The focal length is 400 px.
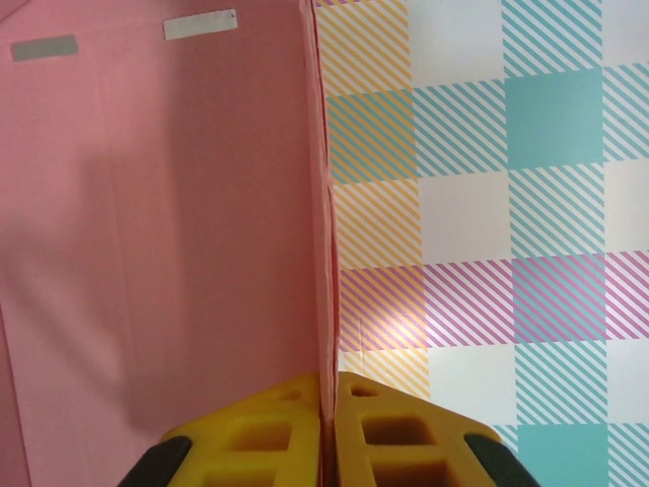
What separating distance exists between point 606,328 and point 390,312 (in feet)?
0.688

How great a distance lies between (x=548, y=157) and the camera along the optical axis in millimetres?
375

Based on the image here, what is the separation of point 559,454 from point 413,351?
182 mm

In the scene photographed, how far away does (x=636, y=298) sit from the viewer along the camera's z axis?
37.9 cm

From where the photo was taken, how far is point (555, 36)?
1.190 feet

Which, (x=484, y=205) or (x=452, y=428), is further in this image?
(x=484, y=205)

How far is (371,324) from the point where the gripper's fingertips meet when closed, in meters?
0.325

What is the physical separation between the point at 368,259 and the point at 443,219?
0.083 m

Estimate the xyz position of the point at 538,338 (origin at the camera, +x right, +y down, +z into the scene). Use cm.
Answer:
(21.9, 9.3, 39.5)

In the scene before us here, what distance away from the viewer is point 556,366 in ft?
1.297

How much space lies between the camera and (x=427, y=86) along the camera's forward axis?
14.91 inches

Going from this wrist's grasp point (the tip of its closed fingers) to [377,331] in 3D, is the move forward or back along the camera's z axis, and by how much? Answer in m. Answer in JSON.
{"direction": "forward", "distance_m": 0.319}

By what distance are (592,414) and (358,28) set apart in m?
0.445

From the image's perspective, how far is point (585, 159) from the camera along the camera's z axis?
0.371 m

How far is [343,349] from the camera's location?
0.418 metres

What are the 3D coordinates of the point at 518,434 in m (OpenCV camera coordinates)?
(0.206, 0.196, 0.408)

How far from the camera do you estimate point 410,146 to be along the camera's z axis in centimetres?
38.6

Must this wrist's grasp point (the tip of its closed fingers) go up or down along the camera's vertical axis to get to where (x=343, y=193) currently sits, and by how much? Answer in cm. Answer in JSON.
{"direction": "up", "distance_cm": 8.6}

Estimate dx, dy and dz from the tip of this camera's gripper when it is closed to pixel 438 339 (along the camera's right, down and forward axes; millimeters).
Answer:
(120, 61, 314)

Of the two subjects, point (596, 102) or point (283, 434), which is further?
point (596, 102)

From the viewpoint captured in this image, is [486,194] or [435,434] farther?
[486,194]

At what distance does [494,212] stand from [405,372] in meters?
0.185

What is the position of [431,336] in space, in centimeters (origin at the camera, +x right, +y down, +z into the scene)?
(11.4, 9.3, 40.7)

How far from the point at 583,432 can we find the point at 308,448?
18.01 inches

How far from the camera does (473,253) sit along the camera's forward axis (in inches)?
15.45
